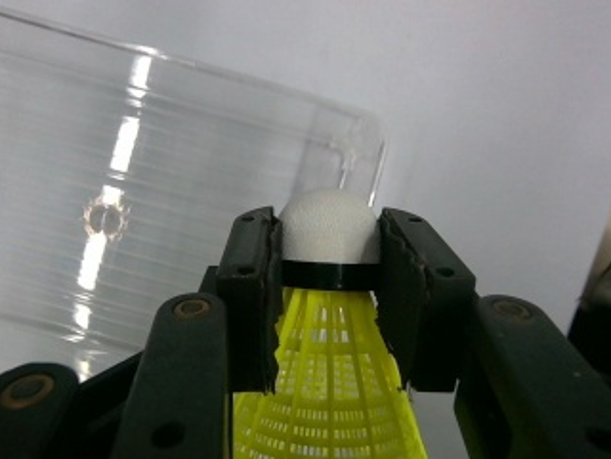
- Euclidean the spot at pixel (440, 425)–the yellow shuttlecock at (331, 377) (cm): 19.9
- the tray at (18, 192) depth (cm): 22.4
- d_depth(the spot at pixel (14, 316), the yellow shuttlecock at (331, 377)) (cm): 13.5
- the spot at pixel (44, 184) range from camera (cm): 22.5
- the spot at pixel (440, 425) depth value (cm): 25.8
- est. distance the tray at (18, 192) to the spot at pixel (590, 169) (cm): 33.0
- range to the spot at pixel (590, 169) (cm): 24.8
